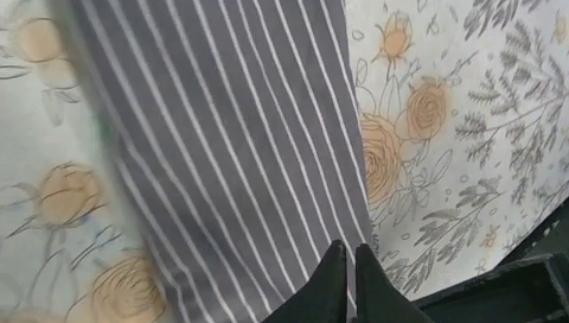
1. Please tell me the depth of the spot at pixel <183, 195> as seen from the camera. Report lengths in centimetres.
The depth is 17.8cm.
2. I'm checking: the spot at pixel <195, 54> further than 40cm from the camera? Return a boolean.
False
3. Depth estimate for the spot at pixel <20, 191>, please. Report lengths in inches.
Roughly 6.0in.
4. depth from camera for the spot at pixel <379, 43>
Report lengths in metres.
0.212m or so.
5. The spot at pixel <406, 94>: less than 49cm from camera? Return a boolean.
True
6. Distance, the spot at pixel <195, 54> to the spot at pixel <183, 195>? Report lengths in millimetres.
It's about 47mm.
